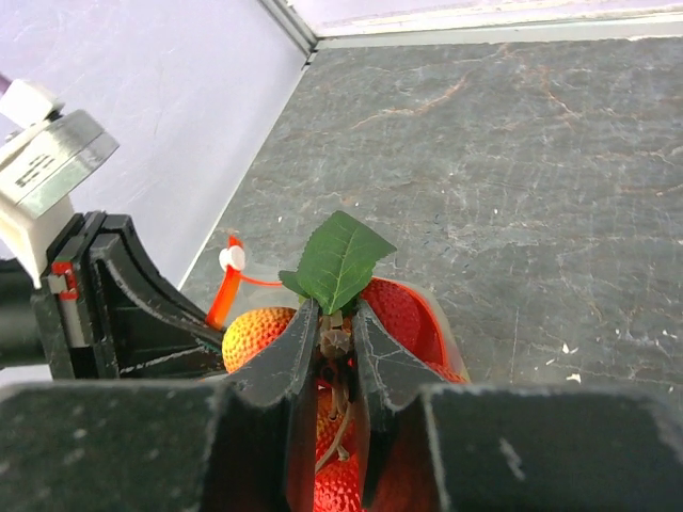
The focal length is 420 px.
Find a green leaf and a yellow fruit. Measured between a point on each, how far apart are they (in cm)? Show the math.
Green leaf: at (343, 251), depth ≈ 15.7 cm
Yellow fruit: at (254, 330), depth ≈ 16.9 cm
Gap in the image plane ≈ 4.8 cm
Depth gap = 16.9 − 15.7 = 1.2 cm
Straight-line distance = √(gap in the image plane² + depth gap²) = √(4.8² + 1.2²) = 4.9 cm
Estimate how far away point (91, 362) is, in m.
0.218
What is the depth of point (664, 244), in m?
0.347
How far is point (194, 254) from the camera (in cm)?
75.8
